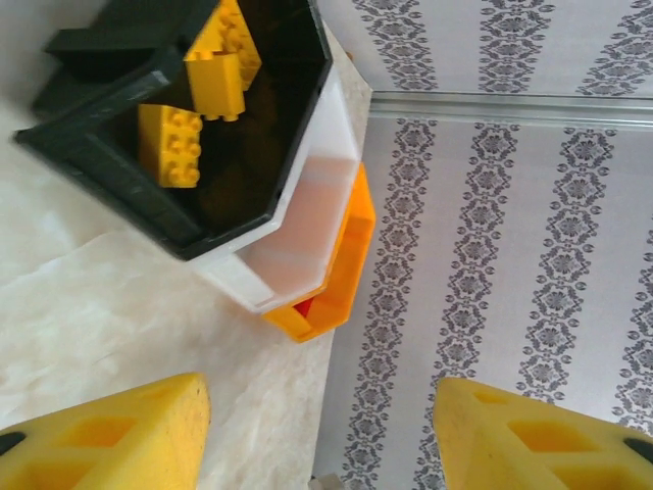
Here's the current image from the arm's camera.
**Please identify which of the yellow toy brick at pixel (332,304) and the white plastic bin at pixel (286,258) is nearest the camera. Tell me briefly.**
Looks like the white plastic bin.

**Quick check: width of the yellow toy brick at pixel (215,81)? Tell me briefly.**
Just about 1.4 in.

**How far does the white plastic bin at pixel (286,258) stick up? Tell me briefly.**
Its top is 3.1 in up.

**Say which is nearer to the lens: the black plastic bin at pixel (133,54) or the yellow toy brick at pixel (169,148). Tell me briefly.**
That would be the black plastic bin.

